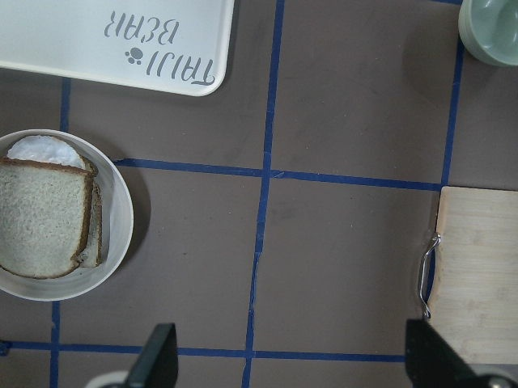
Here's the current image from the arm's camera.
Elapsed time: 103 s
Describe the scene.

A dark grey surface is marked into a grid with blue lines. A round white dish with bread sits on the left, a white tray with lettering is at the top, and a pale green rounded item is in the top right corner. A light wooden board with a metal handle lies on the right, and dark gripper tips show at the bottom edge.

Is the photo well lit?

It is moderately lit, with soft shadows and a fairly dim grey surface.

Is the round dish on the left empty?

No, it has slices of bread in it.

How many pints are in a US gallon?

There are 8 US pints in a US gallon.

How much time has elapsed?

103 seconds

distance gripper fingertips→the plate at (121, 218)? Answer in cm. Use a full sentence.

From the fingertips, the distance to the plate at (121, 218) comes to 34.0 cm.

